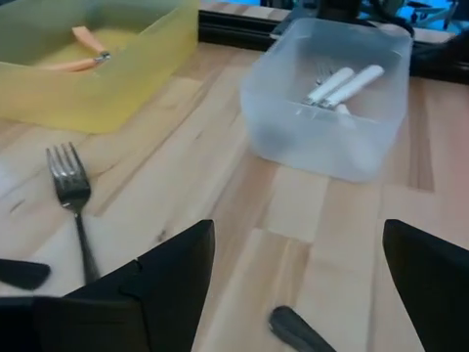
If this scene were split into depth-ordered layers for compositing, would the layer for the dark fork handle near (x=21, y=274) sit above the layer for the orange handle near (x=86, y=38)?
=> yes
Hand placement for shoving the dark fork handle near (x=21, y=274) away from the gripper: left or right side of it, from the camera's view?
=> right
